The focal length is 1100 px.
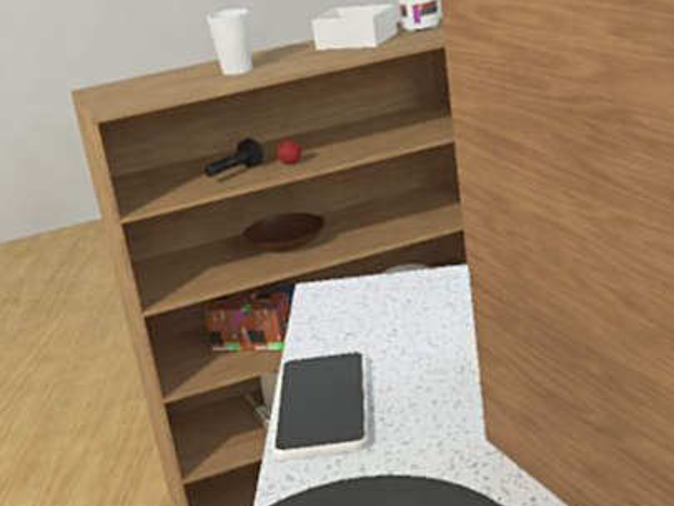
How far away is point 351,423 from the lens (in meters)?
0.889

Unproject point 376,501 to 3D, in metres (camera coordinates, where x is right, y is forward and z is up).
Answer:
(0.028, 0.771, -0.176)

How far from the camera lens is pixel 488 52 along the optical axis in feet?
2.262

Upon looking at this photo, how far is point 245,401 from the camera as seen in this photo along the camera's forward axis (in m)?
2.045

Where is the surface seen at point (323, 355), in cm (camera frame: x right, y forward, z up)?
(-1.2, 101.0, -9.4)

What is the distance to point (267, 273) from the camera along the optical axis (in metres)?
1.785

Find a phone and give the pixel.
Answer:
(322,406)

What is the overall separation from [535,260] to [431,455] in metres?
0.211

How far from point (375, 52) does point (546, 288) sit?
1.102 meters

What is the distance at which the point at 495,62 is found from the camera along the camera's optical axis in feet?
2.249

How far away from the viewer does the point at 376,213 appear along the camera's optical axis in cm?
197.5

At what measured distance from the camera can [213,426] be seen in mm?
1976

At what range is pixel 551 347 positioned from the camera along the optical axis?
71.7 cm
